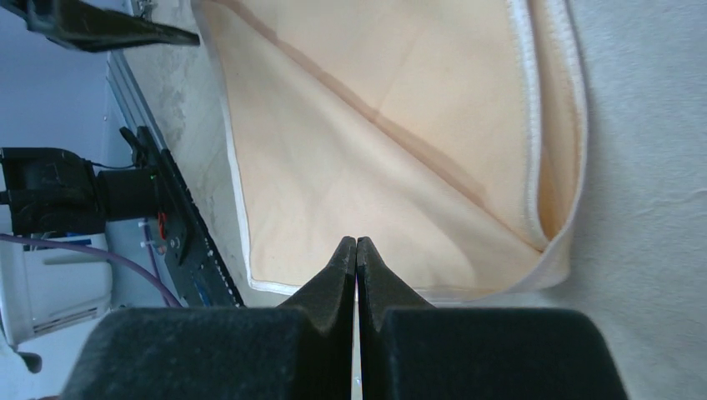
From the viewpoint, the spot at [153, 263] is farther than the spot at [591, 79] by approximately 39.6 centimetres.
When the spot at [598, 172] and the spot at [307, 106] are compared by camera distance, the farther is the spot at [307, 106].
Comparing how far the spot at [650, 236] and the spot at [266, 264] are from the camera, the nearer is the spot at [650, 236].
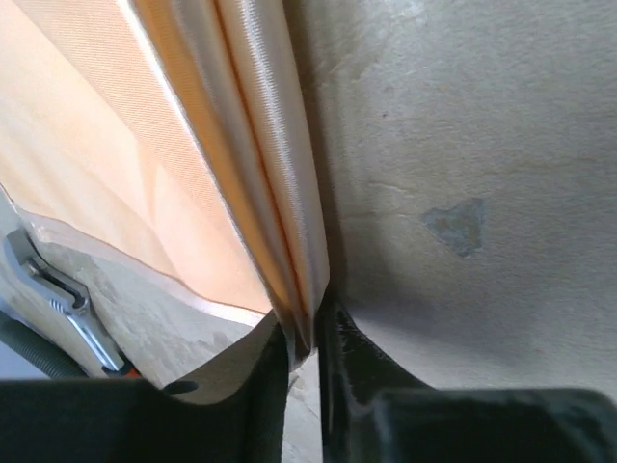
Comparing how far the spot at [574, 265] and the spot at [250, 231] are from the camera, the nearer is the spot at [574, 265].
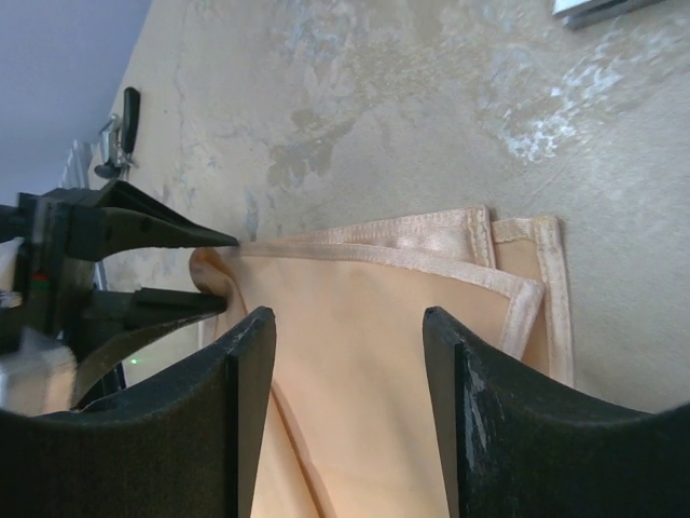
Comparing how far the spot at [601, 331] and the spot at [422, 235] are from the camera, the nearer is the spot at [601, 331].
